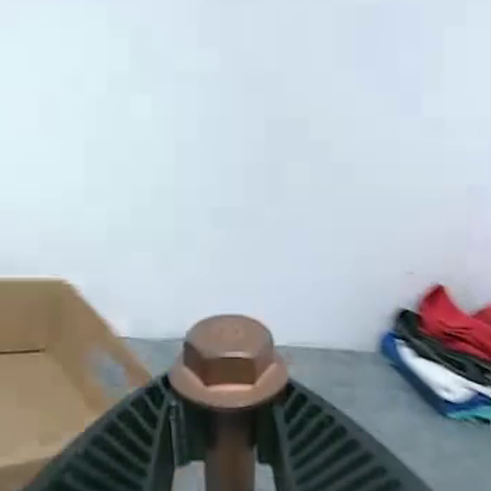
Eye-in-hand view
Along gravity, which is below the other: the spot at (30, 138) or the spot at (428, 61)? The spot at (30, 138)
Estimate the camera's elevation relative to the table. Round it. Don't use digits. Eleven inches
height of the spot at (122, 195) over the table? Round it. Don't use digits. Five inches
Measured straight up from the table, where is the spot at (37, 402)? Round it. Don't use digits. Zero inches
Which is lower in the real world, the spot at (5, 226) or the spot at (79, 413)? The spot at (79, 413)
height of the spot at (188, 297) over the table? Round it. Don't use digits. Two inches
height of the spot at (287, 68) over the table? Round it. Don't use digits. Eleven inches
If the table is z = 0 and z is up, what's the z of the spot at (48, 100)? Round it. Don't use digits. Eight inches
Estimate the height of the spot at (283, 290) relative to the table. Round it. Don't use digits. Three inches
